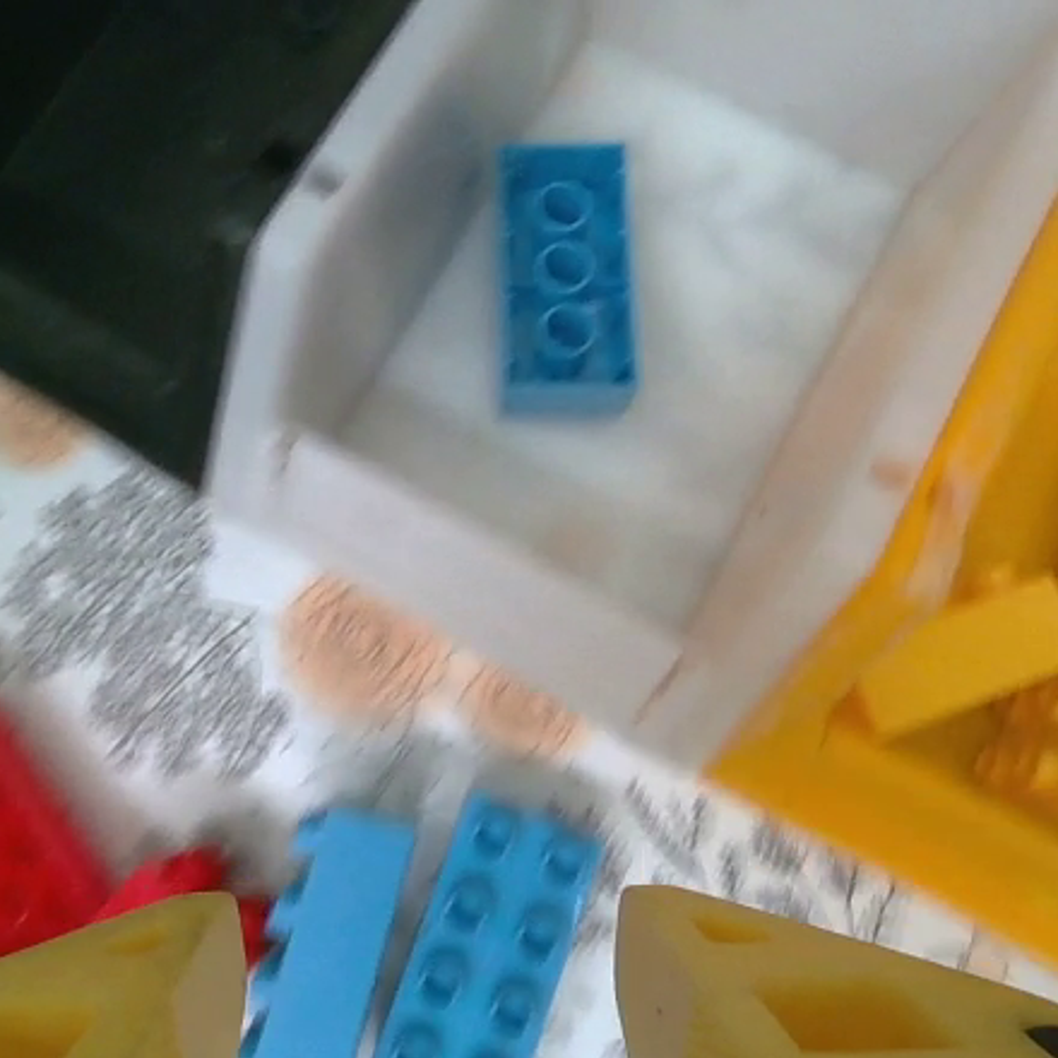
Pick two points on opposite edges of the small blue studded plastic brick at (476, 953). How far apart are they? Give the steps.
True size ~ 3.0 cm
Edge pixels: (420, 933), (555, 982)
Size in the image = sqrt((555 - 420)**2 + (982 - 933)**2) = 144 px
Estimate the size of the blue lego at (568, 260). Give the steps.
True size ~ 6.5 cm
Edge pixels: (568, 145), (568, 414)
Size in the image = 414 - 145 = 269 px
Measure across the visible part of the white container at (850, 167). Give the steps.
True size ~ 11.8 cm
Edge pixels: (352, 99), (952, 401)
Size in the image = sqrt((952 - 352)**2 + (401 - 99)**2) = 672 px
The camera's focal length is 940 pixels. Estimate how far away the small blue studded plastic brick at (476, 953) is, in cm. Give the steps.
Depth = focal length * true size / size in the image = 940 * 3.0 / 144 = 19.6 cm
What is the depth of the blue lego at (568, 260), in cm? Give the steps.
Depth = focal length * true size / size in the image = 940 * 6.5 / 269 = 22.7 cm
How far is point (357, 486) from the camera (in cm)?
19.3
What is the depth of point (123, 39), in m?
0.262
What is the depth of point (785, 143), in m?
0.251
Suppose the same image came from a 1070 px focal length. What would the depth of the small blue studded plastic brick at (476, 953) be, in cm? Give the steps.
Depth = focal length * true size / size in the image = 1070 * 3.0 / 144 = 22.3 cm
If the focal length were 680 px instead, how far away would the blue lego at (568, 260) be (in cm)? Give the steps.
Depth = focal length * true size / size in the image = 680 * 6.5 / 269 = 16.4 cm
